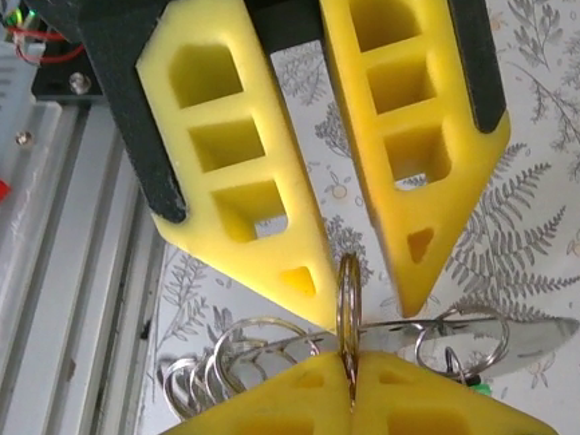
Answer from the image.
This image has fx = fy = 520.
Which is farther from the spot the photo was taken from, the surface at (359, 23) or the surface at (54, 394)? The surface at (54, 394).
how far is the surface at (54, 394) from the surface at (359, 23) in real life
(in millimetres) 275 millimetres.
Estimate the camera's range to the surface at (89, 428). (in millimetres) 286 millimetres.
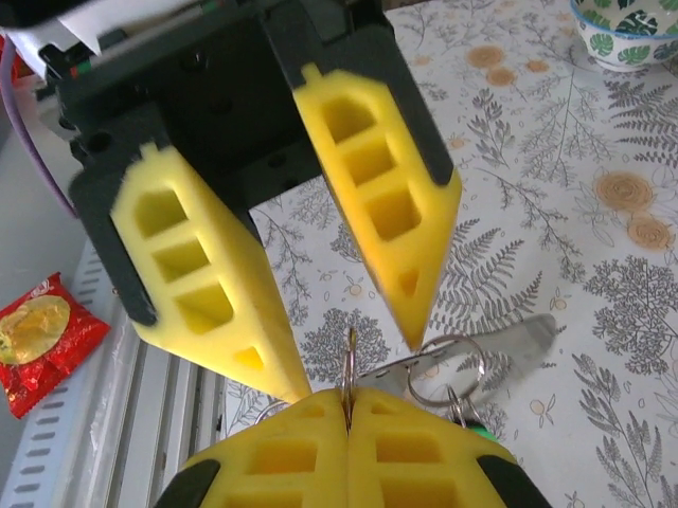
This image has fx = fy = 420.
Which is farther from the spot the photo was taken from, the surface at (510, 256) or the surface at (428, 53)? The surface at (428, 53).
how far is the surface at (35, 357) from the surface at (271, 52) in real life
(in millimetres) 324 millimetres.
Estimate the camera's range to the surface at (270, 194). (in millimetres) 148 millimetres.
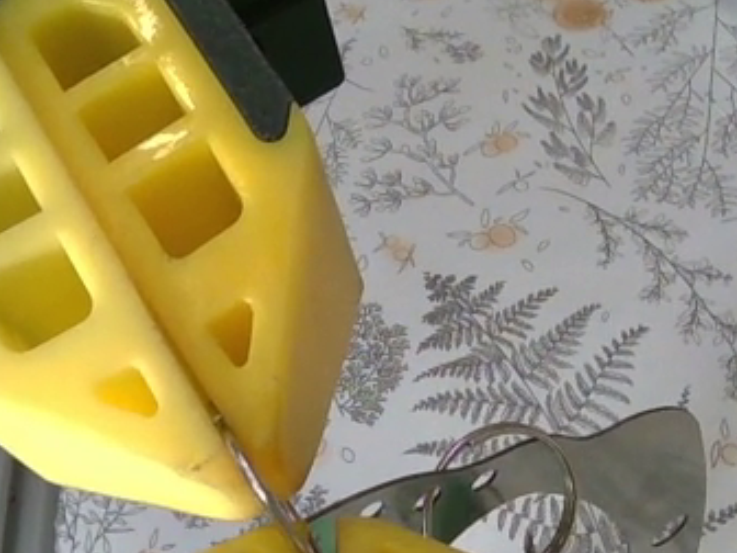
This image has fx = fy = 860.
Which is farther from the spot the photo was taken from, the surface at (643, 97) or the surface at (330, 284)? The surface at (643, 97).
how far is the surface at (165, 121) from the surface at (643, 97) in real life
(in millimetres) 354 millimetres.
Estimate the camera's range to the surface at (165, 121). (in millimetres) 98 millimetres.
